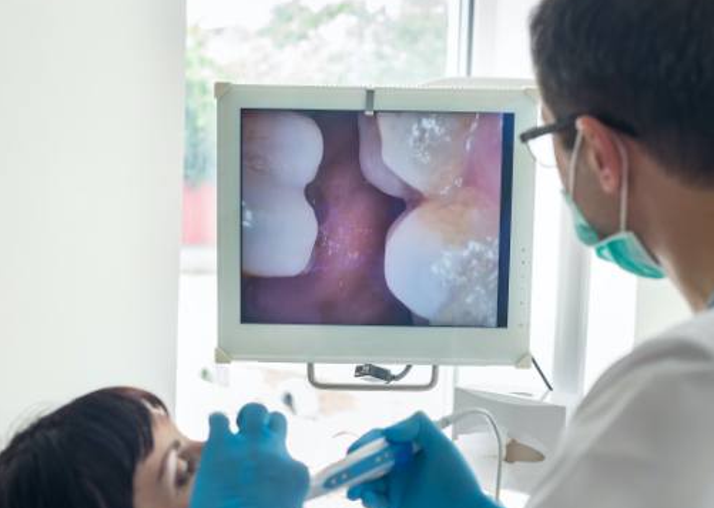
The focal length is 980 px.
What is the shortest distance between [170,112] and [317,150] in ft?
1.28

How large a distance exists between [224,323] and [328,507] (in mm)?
442

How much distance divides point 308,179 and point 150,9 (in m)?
0.49

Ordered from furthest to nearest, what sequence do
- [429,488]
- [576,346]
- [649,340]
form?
1. [576,346]
2. [429,488]
3. [649,340]

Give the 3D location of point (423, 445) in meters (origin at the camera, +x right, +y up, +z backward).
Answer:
(0.09, -0.26, -1.33)

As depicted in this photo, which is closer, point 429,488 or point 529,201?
point 429,488

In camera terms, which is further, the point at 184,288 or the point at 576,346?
the point at 184,288

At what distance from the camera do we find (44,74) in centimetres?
173

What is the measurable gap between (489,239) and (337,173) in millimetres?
272

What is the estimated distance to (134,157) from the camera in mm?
1824

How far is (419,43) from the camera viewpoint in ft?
8.16

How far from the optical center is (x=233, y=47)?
2475 mm

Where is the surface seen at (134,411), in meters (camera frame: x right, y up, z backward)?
(-0.30, -0.21, -1.32)

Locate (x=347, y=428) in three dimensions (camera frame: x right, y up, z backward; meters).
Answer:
(-0.02, -0.40, -2.21)

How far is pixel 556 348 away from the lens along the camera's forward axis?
1.99m

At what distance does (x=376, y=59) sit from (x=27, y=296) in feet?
3.82

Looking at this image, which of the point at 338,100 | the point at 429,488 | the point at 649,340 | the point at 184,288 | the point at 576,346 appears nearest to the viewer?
the point at 649,340

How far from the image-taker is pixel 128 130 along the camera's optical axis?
5.94 feet

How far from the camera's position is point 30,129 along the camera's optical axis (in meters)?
1.72

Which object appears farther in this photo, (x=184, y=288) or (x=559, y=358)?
(x=184, y=288)

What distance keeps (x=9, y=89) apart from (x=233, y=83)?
41 centimetres

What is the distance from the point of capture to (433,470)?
1.31 metres

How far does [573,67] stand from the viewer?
1.00 metres
